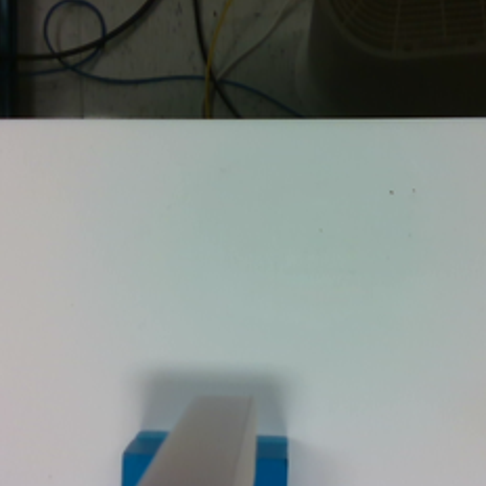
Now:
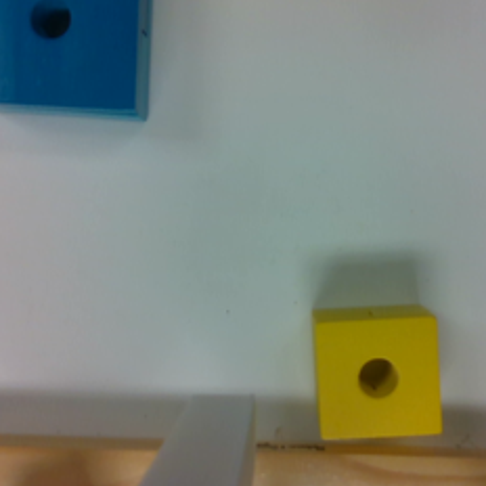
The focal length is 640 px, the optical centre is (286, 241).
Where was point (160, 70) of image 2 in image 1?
out of view
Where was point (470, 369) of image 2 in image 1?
out of view
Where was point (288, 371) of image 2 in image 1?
out of view
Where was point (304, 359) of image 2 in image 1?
out of view
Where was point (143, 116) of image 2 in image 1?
out of view
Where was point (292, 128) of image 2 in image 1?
out of view
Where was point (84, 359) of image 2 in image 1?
out of view
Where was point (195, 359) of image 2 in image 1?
out of view
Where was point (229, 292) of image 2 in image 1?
out of view
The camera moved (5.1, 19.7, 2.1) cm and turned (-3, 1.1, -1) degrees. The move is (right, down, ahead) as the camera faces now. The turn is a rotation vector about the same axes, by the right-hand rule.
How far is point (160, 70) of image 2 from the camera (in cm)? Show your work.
In image 1: out of view, so can't triangulate
Depth ≈ 28.5 cm
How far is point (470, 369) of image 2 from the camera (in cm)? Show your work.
In image 1: out of view, so can't triangulate
Depth ≈ 29.7 cm
